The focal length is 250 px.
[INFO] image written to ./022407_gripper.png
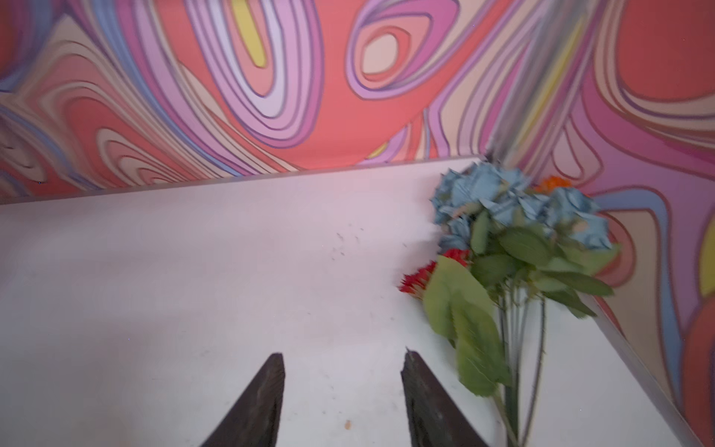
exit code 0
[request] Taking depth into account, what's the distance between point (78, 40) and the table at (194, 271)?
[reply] Approximately 35.3 cm
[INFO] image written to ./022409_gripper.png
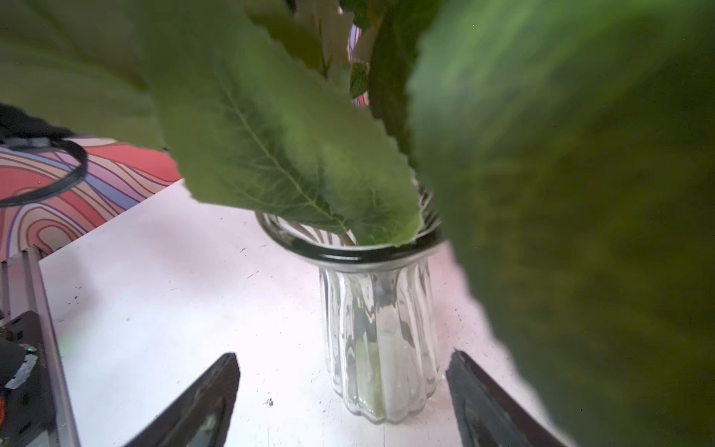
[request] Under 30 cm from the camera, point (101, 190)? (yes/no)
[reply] No
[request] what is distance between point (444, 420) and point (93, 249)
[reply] Approximately 60.1 cm
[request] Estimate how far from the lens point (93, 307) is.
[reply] Approximately 35.9 cm
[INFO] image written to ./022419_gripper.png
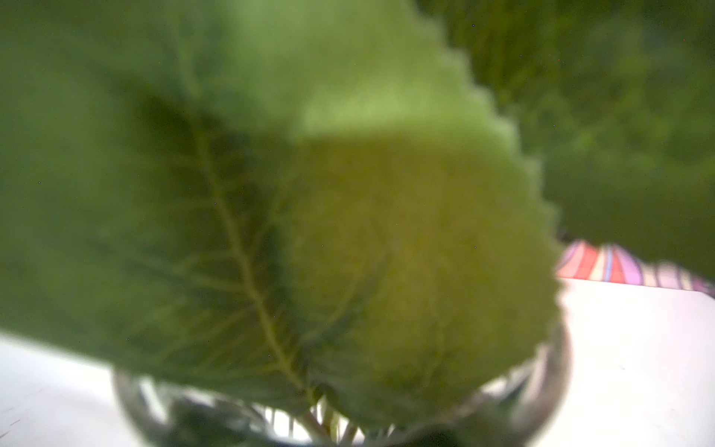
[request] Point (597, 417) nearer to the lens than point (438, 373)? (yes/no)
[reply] No
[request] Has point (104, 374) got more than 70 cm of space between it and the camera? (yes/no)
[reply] No
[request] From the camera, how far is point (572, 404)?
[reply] Approximately 24.2 cm
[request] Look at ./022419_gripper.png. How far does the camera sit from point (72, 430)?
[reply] Approximately 24.1 cm
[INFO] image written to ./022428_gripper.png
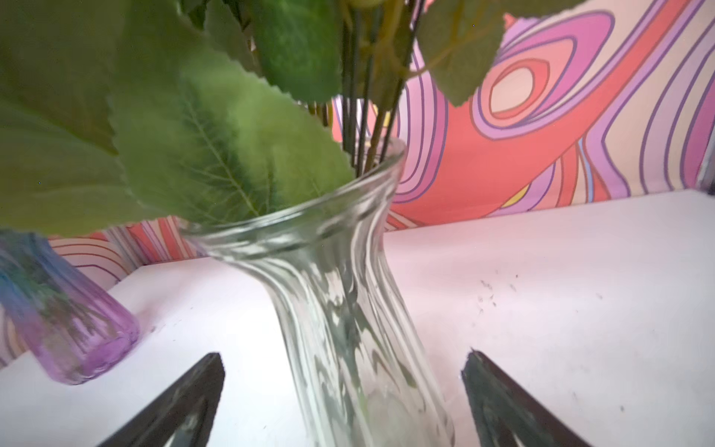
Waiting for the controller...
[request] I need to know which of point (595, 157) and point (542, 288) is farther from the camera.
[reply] Point (595, 157)
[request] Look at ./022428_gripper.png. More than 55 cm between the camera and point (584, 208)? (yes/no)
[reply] No
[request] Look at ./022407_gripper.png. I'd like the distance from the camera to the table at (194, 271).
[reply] Approximately 37.5 cm
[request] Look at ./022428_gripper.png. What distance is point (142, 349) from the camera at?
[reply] Approximately 38.7 cm
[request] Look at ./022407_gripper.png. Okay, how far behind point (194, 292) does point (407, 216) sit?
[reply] Approximately 7.1 cm
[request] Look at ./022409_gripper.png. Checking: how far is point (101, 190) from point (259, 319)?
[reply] Approximately 50.7 cm
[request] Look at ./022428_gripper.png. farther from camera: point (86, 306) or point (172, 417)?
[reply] Point (86, 306)
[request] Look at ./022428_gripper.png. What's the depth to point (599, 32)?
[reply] Approximately 33.4 cm
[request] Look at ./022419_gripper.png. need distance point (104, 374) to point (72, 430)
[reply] Approximately 6.2 cm
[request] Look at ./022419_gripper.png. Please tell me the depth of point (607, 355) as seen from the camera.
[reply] Approximately 29.0 cm
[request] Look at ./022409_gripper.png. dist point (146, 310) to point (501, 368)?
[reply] Approximately 43.1 cm
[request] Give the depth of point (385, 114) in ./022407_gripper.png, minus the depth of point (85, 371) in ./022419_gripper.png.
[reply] 17.1 cm
